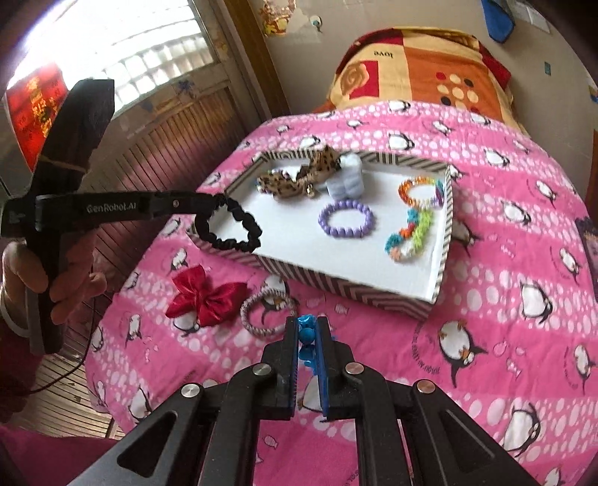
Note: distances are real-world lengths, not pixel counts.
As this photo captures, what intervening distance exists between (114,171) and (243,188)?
341 mm

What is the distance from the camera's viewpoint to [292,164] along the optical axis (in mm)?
400

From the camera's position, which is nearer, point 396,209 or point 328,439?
point 328,439

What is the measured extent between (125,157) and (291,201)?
43.5 centimetres

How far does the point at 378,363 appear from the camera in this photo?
175 mm

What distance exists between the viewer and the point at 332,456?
13.4 centimetres

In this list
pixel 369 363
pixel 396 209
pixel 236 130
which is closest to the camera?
pixel 369 363

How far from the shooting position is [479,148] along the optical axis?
0.289m

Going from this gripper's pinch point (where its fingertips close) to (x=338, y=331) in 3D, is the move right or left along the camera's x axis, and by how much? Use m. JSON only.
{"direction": "right", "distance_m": 0.032}

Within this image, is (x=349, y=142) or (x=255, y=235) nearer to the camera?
(x=255, y=235)

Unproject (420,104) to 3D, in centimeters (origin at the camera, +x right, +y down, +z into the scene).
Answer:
(26.7, -35.9, 36.9)

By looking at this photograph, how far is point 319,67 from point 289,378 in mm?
916

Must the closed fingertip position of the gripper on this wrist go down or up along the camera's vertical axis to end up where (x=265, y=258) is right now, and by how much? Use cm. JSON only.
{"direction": "up", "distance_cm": 4.3}

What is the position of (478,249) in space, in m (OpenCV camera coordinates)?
(0.202, -0.018, 0.205)

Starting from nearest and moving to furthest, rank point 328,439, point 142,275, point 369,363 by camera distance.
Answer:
point 328,439
point 369,363
point 142,275

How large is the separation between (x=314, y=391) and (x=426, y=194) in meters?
0.277

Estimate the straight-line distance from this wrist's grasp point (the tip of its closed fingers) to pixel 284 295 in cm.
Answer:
10.6

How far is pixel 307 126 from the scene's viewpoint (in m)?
0.494

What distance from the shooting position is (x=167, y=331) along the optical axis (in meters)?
0.254

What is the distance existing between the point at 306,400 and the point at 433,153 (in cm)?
41.7

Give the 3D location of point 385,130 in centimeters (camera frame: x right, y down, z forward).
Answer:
(16.9, -26.9, 38.1)

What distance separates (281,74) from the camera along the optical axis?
67.4 cm

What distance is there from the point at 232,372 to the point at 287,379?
16.3 cm

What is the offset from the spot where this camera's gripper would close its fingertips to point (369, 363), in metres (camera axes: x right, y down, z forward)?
(0.056, 0.047, 0.048)

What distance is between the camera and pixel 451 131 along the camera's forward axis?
1.074ft

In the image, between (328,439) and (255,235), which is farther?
(255,235)

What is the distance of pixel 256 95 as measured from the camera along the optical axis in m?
0.673
